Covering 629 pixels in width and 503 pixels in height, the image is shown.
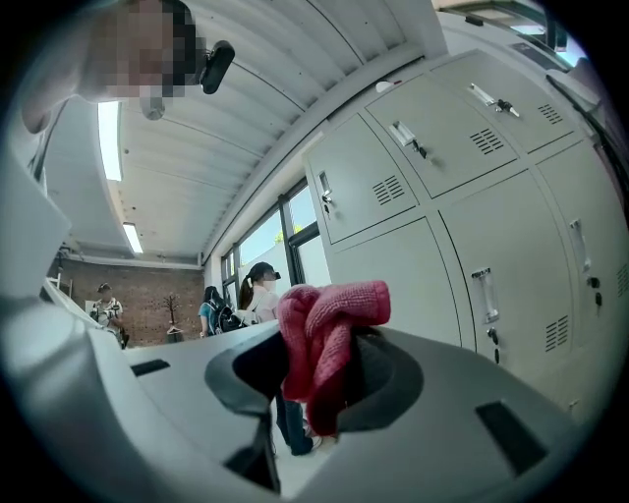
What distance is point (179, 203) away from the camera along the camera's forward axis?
1.81 m

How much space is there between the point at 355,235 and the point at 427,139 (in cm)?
33.3

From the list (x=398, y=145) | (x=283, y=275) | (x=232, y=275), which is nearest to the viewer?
(x=398, y=145)

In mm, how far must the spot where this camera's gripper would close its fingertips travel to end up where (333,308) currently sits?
37

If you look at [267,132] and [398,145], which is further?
[267,132]

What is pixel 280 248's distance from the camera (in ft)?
6.13

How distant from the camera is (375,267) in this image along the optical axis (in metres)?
0.35

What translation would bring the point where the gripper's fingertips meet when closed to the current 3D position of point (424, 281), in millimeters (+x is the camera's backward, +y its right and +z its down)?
(-170, 246, 19)

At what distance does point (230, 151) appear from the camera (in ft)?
4.61

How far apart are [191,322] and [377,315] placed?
16.092 feet

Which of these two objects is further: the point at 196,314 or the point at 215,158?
the point at 196,314

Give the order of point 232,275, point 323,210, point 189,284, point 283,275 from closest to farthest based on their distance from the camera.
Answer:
point 323,210 → point 283,275 → point 232,275 → point 189,284

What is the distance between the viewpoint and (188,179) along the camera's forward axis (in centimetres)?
150.7

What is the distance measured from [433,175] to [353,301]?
15.12 inches

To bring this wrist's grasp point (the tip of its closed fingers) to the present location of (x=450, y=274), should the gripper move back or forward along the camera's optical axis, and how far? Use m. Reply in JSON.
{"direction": "forward", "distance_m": 0.134}

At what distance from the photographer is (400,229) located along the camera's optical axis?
1.060 ft

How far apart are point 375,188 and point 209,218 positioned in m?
2.94

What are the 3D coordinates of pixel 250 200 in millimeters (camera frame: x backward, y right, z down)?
(-1944, -897, -671)

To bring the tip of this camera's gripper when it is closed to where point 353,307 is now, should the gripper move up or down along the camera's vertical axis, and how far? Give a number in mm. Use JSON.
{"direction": "up", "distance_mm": 20}

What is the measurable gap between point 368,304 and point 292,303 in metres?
0.05

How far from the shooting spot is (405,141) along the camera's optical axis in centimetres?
31.8

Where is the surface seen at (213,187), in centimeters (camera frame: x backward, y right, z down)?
(-179.8, -142.8, -87.6)

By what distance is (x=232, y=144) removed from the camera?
1.33 m

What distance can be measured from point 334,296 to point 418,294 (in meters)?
0.30

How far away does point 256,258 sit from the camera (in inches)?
89.71

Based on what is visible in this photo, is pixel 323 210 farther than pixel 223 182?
No

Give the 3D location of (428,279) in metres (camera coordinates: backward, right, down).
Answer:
(-0.270, 0.247, 0.067)
